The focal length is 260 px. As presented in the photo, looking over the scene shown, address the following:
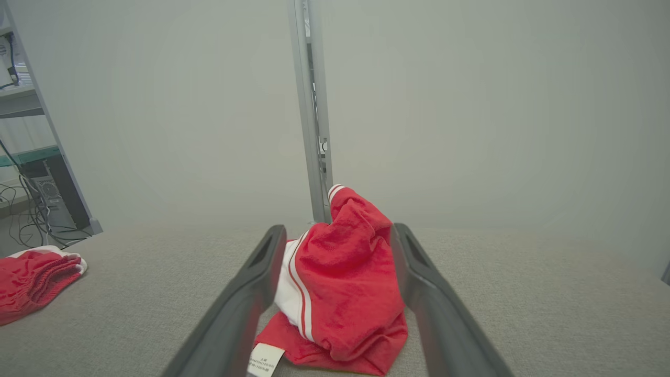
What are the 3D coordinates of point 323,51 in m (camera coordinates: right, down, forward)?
(-0.027, -0.400, 0.648)

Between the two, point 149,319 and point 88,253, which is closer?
point 149,319

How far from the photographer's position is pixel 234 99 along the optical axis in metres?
0.731

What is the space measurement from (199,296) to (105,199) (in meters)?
0.973

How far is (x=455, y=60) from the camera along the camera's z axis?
58.5 cm

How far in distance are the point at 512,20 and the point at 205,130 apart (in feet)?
2.724

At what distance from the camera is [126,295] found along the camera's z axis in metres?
0.332

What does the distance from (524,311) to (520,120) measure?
20.23 inches

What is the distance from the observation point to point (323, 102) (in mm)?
693

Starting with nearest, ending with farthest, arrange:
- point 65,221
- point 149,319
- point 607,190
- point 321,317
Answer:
point 321,317
point 149,319
point 607,190
point 65,221

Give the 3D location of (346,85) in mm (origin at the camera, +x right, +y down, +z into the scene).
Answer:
(32, -319, 664)

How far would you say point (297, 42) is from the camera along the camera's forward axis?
25.56 inches

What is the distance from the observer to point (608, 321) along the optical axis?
0.810 feet

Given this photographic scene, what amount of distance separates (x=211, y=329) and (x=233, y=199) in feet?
2.796

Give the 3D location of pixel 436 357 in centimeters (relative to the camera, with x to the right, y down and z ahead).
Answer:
(2.6, 3.8, 6.4)

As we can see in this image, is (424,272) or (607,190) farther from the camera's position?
(607,190)

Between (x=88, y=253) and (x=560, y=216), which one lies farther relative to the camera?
(x=560, y=216)

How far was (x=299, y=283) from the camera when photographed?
0.783ft

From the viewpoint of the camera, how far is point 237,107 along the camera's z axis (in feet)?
2.421

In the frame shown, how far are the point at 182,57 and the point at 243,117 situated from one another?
0.233m

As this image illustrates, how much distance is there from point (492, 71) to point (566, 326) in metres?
0.557

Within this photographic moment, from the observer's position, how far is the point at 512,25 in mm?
535

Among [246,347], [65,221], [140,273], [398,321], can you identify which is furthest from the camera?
[65,221]
